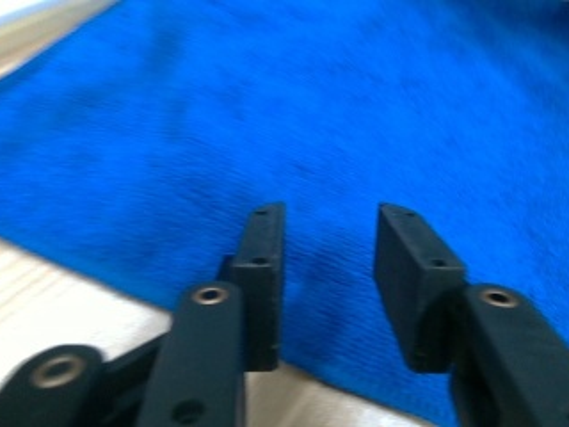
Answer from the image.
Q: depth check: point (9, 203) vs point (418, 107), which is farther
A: point (418, 107)
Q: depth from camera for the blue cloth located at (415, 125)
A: 18.9 cm
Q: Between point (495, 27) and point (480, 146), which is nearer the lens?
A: point (480, 146)
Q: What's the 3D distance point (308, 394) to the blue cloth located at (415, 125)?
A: 13.4 cm
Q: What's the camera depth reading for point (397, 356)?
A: 12.9 cm
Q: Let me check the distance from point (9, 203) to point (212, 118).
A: 7.9 cm
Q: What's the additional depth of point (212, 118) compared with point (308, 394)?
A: 4.2 cm
